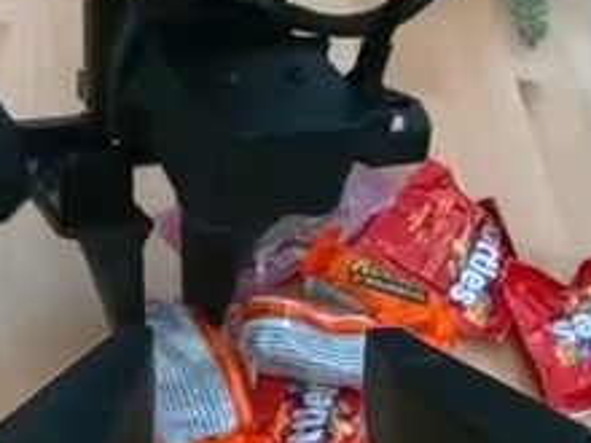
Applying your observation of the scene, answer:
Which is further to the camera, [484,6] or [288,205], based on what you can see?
[484,6]

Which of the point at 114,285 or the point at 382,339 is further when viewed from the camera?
the point at 114,285

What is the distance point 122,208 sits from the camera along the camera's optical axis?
27.0cm

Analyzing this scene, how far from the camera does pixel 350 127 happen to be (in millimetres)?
230

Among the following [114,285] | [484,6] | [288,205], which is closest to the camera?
[288,205]

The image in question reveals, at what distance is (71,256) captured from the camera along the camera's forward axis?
342 millimetres

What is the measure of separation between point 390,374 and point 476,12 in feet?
1.60

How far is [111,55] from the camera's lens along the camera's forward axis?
25.6 cm

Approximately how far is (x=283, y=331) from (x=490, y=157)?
0.620 feet

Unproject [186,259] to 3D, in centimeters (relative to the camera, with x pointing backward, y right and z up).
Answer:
(-30.8, -3.9, -1.3)

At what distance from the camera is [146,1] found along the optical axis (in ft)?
0.78

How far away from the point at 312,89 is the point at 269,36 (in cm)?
2.4

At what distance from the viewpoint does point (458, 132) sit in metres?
0.47

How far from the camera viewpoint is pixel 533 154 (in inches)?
18.71

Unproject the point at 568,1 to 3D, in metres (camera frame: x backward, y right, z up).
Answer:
(-0.591, 0.176, 0.144)

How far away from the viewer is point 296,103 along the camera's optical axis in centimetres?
23.0

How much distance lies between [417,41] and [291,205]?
0.30 meters

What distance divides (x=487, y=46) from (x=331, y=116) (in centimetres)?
32.4

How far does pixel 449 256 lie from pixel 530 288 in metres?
0.04

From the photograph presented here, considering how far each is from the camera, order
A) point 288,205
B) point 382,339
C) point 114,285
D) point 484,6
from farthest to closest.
point 484,6 > point 114,285 > point 288,205 > point 382,339

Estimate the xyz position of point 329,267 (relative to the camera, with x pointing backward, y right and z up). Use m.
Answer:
(-0.361, 0.013, -0.019)

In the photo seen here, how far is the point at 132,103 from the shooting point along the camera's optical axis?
0.829 feet
